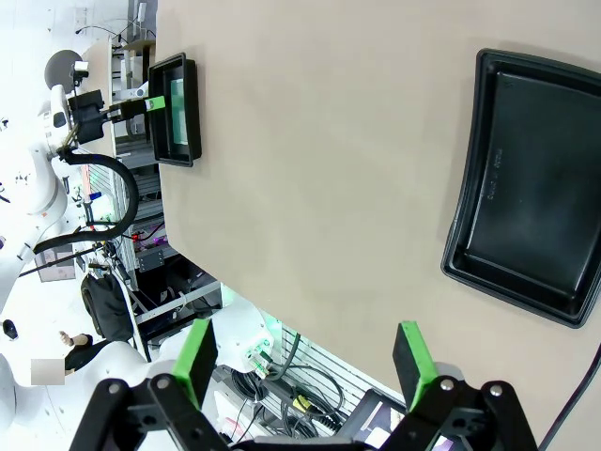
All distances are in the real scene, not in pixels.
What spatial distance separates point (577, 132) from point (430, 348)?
0.862 ft

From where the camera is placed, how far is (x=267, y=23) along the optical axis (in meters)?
0.36

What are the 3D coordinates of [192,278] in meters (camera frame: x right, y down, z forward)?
(-0.798, 0.319, 2.408)

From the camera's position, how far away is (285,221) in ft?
1.45

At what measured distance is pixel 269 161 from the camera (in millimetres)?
432

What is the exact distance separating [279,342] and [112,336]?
4.489 ft

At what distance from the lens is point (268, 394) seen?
91.3cm

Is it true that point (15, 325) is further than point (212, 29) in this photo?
Yes

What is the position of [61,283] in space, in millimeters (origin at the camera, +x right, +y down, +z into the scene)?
(-2042, 407, 2361)

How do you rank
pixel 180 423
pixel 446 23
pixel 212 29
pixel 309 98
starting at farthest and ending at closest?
pixel 212 29
pixel 309 98
pixel 446 23
pixel 180 423

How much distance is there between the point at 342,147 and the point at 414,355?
27.3 cm

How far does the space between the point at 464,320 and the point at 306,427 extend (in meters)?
0.70

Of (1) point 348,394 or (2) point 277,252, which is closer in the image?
(2) point 277,252

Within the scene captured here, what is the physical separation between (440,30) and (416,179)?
142 millimetres

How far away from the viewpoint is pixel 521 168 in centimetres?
22.6

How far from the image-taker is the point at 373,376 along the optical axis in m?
0.41

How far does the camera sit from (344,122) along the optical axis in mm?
337

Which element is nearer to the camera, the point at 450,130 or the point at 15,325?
the point at 450,130

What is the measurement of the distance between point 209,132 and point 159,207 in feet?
4.36

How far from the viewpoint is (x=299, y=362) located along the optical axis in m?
0.75

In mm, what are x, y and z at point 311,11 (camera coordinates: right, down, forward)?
(14, -250, 316)

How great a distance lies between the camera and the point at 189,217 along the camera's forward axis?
0.63 metres

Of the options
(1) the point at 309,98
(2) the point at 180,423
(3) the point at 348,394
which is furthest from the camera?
(3) the point at 348,394
